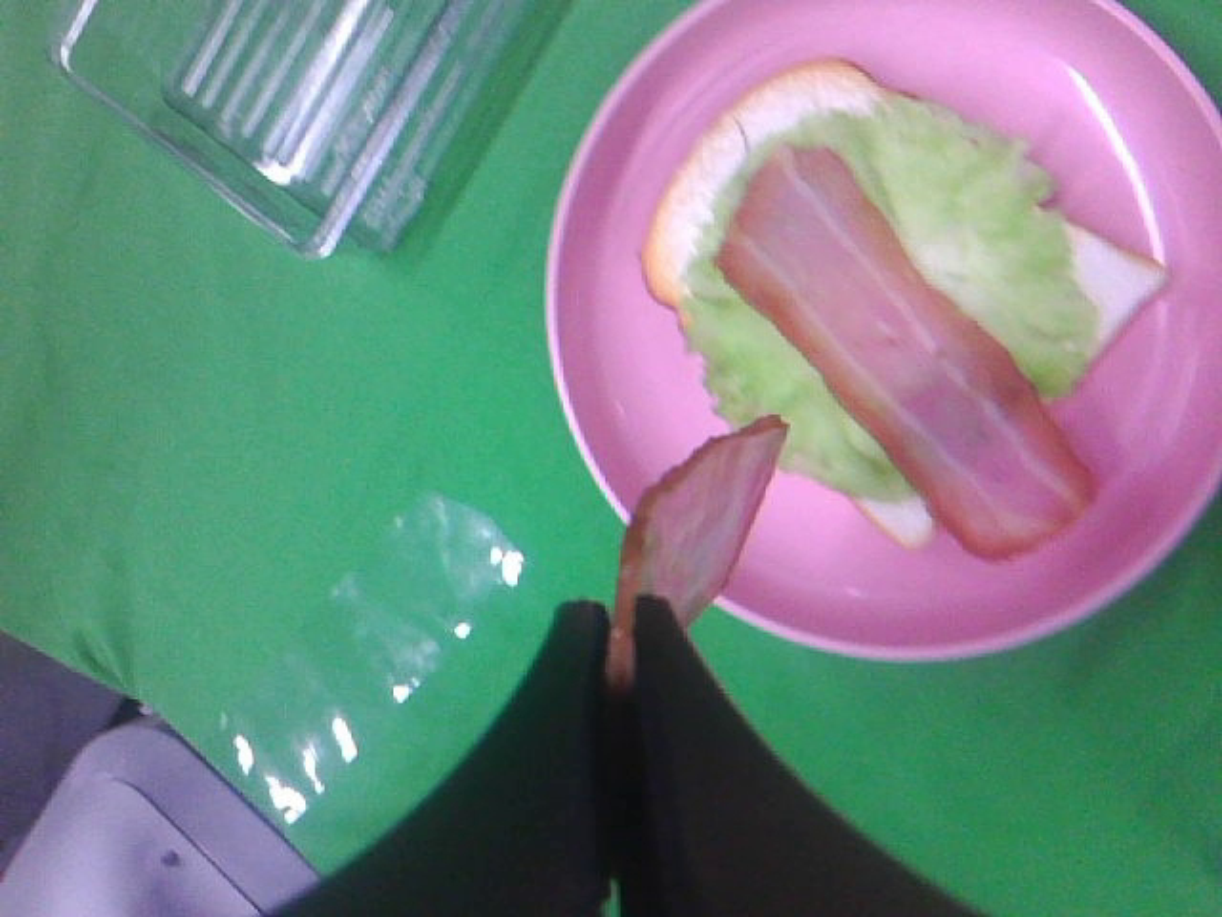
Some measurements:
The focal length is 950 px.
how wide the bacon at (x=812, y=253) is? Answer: approx. 0.043 m
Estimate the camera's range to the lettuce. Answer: approx. 0.285 m
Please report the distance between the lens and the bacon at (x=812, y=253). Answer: approx. 0.296 m
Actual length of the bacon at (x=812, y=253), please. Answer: approx. 0.138 m
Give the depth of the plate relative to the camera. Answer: approx. 0.293 m
